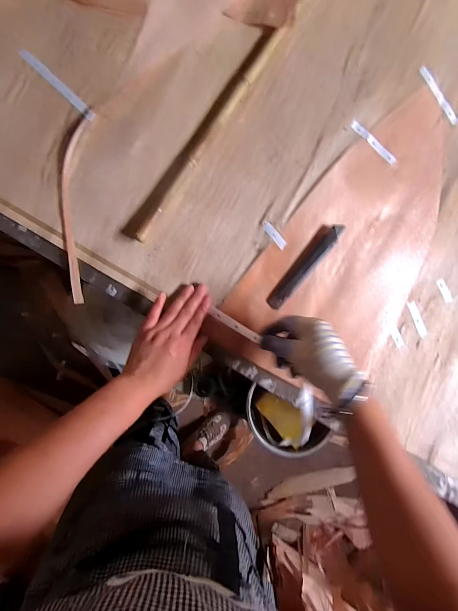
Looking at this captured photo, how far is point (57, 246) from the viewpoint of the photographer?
0.433 meters

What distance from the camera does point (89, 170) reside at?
0.430m

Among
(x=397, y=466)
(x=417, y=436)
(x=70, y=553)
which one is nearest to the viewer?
(x=397, y=466)

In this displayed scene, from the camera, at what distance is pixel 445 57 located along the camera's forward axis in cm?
49.5

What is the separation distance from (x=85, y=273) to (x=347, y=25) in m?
0.561

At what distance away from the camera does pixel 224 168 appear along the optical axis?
44.9 cm

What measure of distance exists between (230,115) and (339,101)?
0.175m

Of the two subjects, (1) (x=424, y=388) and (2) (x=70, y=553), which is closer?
(2) (x=70, y=553)

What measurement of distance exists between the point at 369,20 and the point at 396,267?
0.400 metres

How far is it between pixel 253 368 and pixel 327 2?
0.585 metres

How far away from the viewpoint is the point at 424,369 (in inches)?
18.34

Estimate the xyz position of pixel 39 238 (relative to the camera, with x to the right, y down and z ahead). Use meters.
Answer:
(-0.273, -0.097, 0.436)

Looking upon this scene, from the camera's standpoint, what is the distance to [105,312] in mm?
603

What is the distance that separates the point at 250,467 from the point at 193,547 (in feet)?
3.073

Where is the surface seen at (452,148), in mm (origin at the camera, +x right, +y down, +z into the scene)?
(360, -253, 487)

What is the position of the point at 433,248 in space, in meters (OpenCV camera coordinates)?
(0.321, -0.089, 0.474)

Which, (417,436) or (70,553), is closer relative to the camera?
(70,553)

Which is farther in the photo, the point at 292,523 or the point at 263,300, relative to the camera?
the point at 292,523

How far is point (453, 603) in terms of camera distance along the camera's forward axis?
0.241 m

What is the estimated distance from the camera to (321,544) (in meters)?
1.176

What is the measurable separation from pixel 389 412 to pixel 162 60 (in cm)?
63.4

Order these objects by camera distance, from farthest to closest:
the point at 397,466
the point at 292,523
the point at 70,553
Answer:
the point at 292,523
the point at 70,553
the point at 397,466

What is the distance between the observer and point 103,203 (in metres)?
0.434
